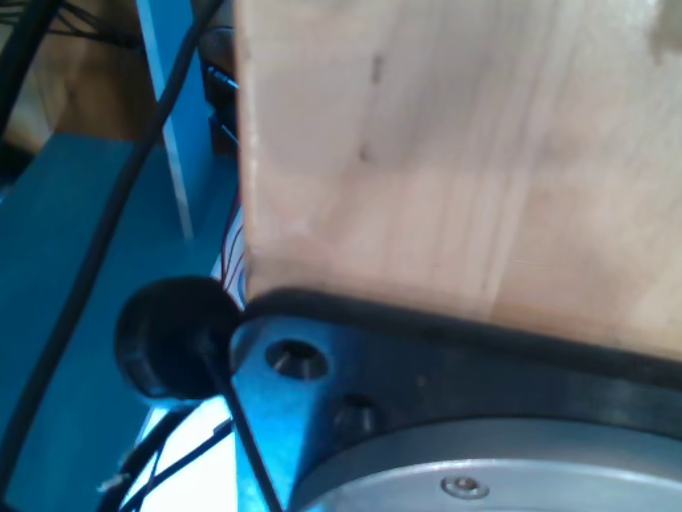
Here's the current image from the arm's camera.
How far does pixel <244, 178> lie from the point of view of this shot, in centimeters? Leave out the unit.
Answer: 12.1
I'd like the distance from the camera to pixel <90, 131>. I need it in centimeters. Leave out the unit.
Answer: 118.4
Can you tell how far pixel <633, 257> is from the camera, in centimeters? Leave out the unit.
Answer: 11.8
Report the depth value at pixel <445, 219>. I need it in centimeters. Leave out the unit.
Answer: 12.0
Depth-wise, how much farther is pixel <86, 434> than pixel <336, 35>, in centimeters? Leave out the unit.
Answer: 80.4
Depth of pixel <130, 85> from the viewer, in centimeters? Leave out the unit.
Answer: 110.0
